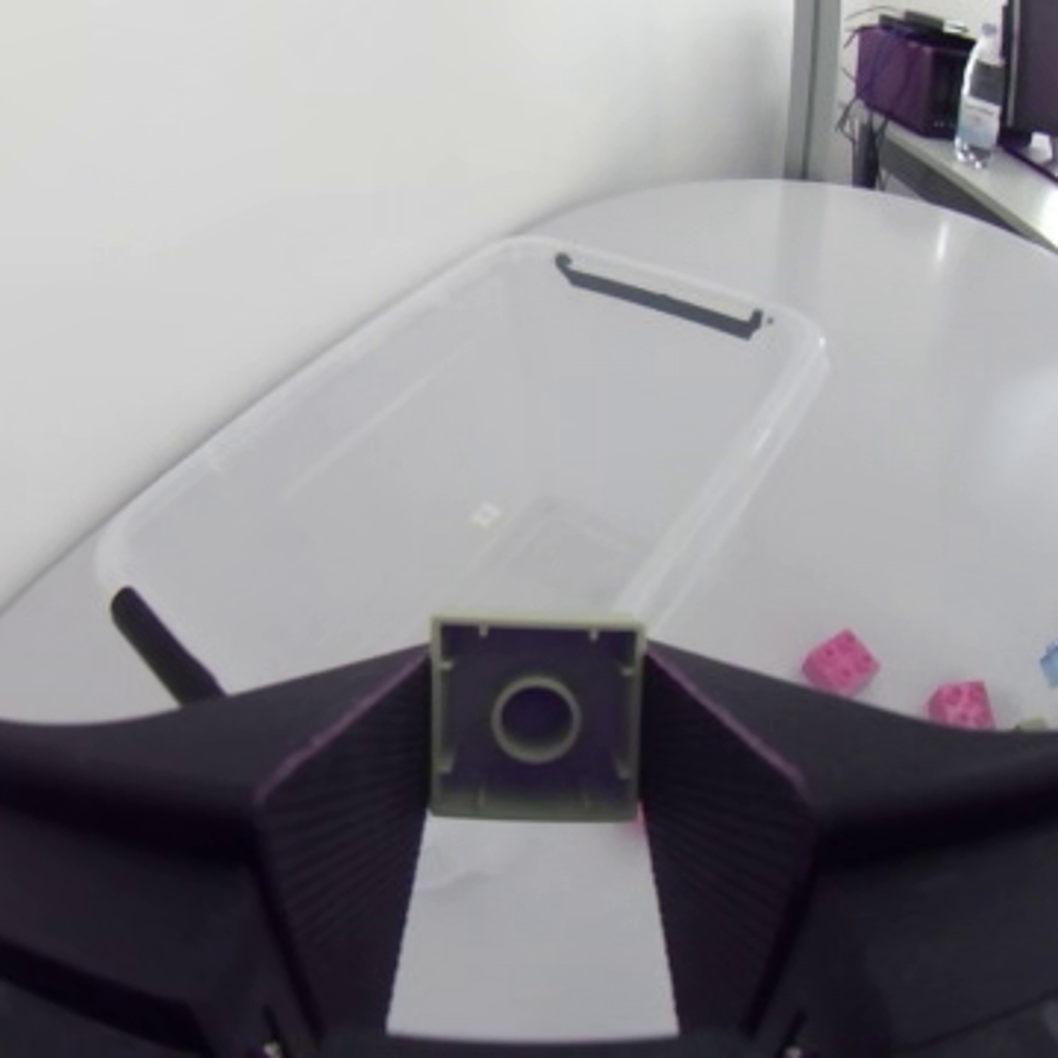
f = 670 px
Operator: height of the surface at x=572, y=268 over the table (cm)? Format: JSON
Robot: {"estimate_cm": 16.5}
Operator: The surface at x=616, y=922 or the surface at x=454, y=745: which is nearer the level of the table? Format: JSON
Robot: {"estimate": "surface at x=616, y=922"}
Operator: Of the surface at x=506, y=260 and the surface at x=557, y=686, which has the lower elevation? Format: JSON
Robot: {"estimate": "surface at x=506, y=260"}
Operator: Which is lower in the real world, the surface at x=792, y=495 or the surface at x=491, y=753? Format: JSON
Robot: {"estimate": "surface at x=792, y=495"}
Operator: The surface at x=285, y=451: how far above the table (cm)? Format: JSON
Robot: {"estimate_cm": 15.2}
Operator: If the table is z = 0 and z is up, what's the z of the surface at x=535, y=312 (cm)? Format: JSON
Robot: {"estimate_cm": 13.7}
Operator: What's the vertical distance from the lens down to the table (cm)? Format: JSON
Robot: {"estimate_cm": 33.6}
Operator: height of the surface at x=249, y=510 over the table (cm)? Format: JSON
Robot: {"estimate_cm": 14.2}
